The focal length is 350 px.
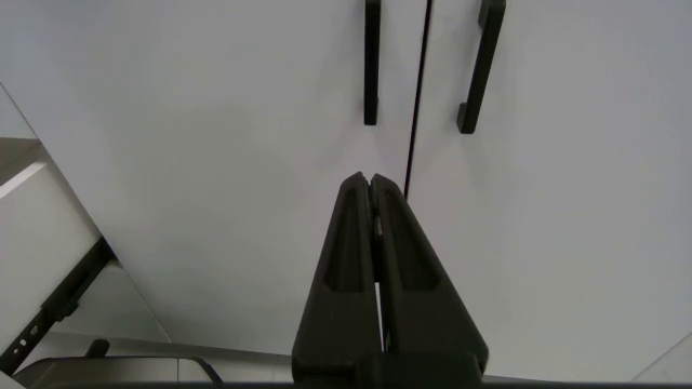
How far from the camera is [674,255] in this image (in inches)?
15.10

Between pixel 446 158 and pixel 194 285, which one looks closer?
pixel 446 158

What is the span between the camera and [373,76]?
0.869 feet

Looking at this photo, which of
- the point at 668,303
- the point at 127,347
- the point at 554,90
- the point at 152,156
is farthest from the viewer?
the point at 127,347

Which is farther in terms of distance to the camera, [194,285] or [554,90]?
[194,285]

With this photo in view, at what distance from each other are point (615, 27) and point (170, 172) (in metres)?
0.413

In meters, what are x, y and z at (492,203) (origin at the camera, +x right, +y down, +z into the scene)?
(0.157, 0.007, 0.363)

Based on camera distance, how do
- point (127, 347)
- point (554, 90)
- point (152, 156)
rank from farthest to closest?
1. point (127, 347)
2. point (152, 156)
3. point (554, 90)

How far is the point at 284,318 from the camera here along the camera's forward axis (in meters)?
0.536

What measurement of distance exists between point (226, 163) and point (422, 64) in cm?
21.2

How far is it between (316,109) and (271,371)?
0.524 metres

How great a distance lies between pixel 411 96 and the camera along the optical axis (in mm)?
296

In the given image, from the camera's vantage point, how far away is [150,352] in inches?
25.36

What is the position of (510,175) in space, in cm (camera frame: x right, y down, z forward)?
(16.5, -2.1, 33.9)

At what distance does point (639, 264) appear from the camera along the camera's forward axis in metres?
0.398

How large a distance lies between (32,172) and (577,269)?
25.02 inches

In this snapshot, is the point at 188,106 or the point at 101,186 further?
the point at 101,186

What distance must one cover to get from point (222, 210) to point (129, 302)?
0.982ft

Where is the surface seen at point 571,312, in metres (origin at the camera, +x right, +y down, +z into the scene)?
(0.312, 0.157, 0.469)

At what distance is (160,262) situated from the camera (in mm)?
477

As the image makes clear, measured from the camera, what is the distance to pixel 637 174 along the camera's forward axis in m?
0.325

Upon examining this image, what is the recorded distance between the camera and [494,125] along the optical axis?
30.7 centimetres

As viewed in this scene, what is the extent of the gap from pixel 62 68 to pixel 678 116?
53.1 cm
